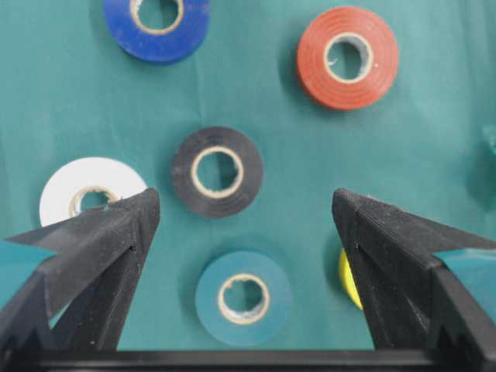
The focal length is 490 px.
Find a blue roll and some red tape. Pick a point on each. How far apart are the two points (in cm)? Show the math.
Blue roll: at (166, 46), depth: about 35.8 cm
Red tape: at (357, 26), depth: about 36.6 cm
Offset in the image plane: about 14.2 cm
Depth offset = 36.6 - 35.8 = 0.8 cm
Total distance = sqrt(offset in the image plane^2 + depth offset^2) = sqrt(14.2^2 + 0.8^2) = 14.2 cm
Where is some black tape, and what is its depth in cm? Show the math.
Pixel: (215, 136)
Opposite edges: (175, 158), (260, 186)
Size in pixels = sqrt((260 - 175)^2 + (186 - 158)^2) = 89 px
Actual size: about 6.6 cm
Distance = focal length * actual size / size in pixels = 490 * 6.6 / 89 = 36.3 cm
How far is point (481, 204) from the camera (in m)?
0.40
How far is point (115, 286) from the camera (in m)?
0.14
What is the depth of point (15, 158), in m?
0.37
